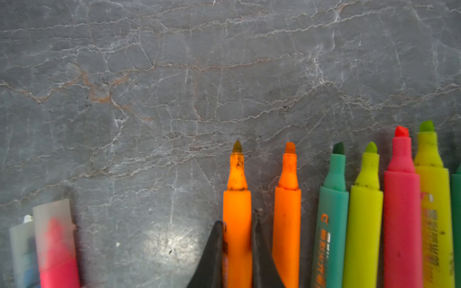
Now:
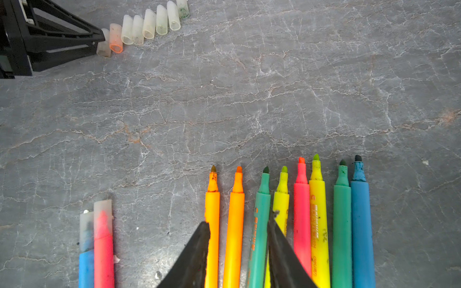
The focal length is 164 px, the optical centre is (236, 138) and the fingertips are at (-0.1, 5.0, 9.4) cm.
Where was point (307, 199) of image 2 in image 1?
[418, 199]
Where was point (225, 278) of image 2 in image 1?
out of view
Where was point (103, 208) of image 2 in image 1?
[54, 215]
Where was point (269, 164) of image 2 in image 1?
[338, 138]
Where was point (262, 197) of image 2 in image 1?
[335, 197]
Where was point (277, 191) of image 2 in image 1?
[360, 186]
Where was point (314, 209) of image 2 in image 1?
[429, 217]
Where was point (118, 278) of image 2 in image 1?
out of view
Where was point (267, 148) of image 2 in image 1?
[334, 111]
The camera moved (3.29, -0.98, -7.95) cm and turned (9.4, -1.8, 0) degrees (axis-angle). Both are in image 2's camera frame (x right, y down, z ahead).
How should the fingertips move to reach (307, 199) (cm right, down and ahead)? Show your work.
Match in image 1: (418, 199)
Lens distortion: small
Without the rotation = (418, 199) rotated by (-9.4, 1.8, 0) degrees = (446, 235)
Disparity in x = 446 - 307 = 139 px
Pixels from centre = 446 - 236 = 210 px
Depth = (focal length * move right - pixels from centre * move ahead) / disparity = (164 * 3.29 - 210 * (-7.95)) / 139 = (539.56 - (-1669.5)) / 139 = 2209.06 / 139 = 15.9 cm
Right of the camera: about 6.9 cm
Down from the camera: about 5.6 cm
From the fingertips = (right, down, depth) - fingertips = (6.9, 5.6, 15.9) - (-0.1, 5.0, 9.4) = (7.0, 0.6, 6.5) cm
Between the fingers? no
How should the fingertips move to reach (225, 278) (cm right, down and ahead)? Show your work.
Match in image 1: out of view, so can't triangulate
Depth: about 15.0 cm
Right of the camera: about -1.0 cm
Down from the camera: about 12.1 cm
From the fingertips = (right, down, depth) - fingertips = (-1.0, 12.1, 15.0) - (-0.1, 5.0, 9.4) = (-0.9, 7.1, 5.6) cm
Between the fingers? no
